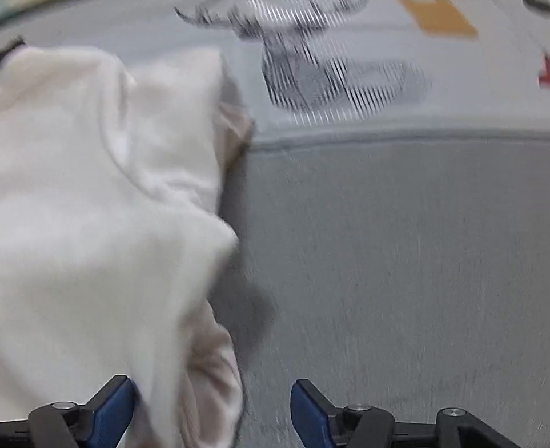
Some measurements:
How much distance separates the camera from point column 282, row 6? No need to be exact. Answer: 15 in
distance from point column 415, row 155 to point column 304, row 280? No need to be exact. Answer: 5 in
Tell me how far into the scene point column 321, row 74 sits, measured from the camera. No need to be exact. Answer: 12 in
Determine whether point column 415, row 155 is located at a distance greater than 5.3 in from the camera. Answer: yes
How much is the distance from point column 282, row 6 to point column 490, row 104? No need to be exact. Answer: 8 in
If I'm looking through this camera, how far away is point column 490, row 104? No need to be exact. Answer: 11 in
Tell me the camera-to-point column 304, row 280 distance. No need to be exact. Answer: 9 in
